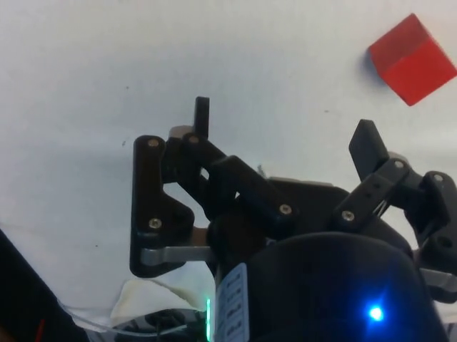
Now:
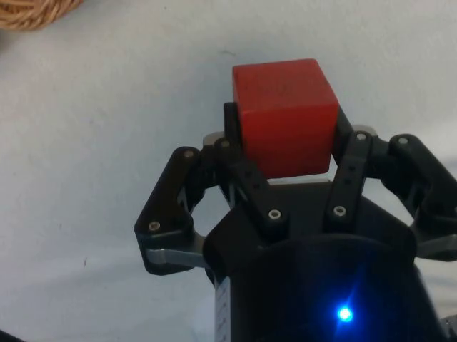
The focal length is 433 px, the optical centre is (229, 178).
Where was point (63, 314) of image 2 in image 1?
[58, 197]
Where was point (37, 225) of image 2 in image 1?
[103, 76]
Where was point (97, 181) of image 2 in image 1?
[202, 49]
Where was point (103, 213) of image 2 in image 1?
[183, 91]
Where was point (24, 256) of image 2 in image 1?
[63, 108]
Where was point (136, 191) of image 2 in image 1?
[232, 79]
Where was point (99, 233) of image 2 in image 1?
[162, 113]
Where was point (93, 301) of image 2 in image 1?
[101, 192]
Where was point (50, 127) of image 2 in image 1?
out of view
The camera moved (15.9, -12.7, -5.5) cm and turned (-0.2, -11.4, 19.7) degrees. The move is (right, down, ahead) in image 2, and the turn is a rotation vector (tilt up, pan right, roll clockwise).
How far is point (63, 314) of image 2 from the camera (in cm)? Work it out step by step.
Match in image 1: (58, 197)
Lens distortion: small
Without the rotation = (58, 197) rotated by (0.2, 11.4, -19.7) degrees = (165, 234)
Shift in x = 165 - 63 = 102 px
Pixels from centre = 165 - 229 = -64 px
Depth = (focal length * move right - pixels from centre * move ahead) / shift = (433 * 15.9 - (-64) * (-5.5)) / 102 = (6884.7 - 352) / 102 = 6532.7 / 102 = 64.0 cm
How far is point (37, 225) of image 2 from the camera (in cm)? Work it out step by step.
Match in image 1: (103, 76)
Lens distortion: small
Without the rotation = (103, 76) rotated by (0.2, 11.4, -19.7) degrees = (165, 111)
Shift in x = 165 - 37 = 128 px
Pixels from centre = 165 - 229 = -64 px
Depth = (focal length * move right - pixels from centre * move ahead) / shift = (433 * 15.9 - (-64) * (-5.5)) / 128 = (6884.7 - 352) / 128 = 6532.7 / 128 = 51.0 cm
